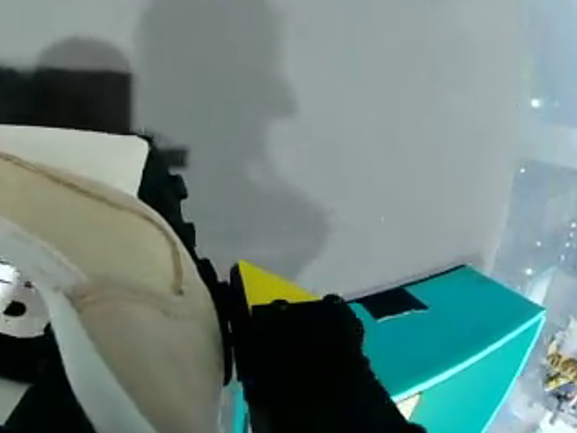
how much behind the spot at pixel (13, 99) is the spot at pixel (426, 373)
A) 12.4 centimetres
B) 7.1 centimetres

B)

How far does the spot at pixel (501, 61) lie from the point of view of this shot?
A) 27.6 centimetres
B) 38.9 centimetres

B)

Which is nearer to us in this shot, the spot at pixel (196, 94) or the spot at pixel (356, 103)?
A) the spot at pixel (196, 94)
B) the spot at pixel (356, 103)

A)

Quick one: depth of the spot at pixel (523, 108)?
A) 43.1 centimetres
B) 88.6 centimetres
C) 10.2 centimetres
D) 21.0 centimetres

A)

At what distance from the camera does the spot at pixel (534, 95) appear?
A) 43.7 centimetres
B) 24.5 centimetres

A)

